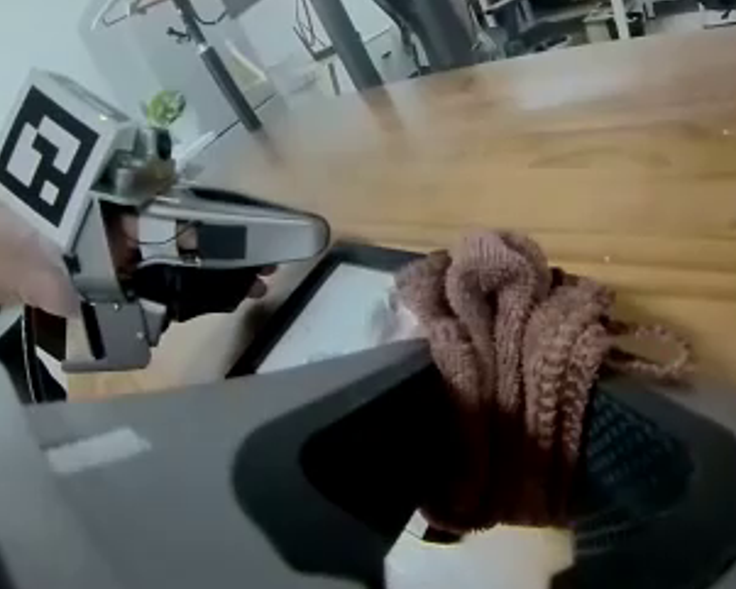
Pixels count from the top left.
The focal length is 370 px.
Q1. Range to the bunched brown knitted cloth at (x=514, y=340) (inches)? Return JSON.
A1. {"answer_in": 3.5}

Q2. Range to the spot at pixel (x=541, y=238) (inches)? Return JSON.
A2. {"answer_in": 7.0}

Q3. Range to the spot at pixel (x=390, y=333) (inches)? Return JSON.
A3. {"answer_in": 7.5}

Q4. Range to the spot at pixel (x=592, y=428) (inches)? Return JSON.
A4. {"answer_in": 3.3}

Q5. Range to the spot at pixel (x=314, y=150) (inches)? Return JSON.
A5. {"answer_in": 19.3}

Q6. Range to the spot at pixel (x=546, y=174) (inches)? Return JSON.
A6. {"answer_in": 8.1}

